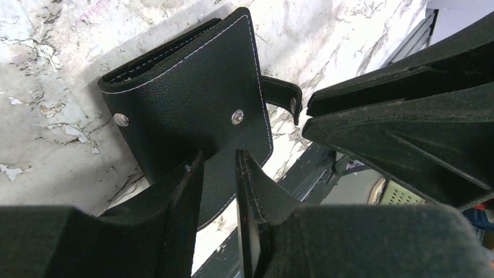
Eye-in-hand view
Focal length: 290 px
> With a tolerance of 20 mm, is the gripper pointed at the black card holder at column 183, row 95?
No
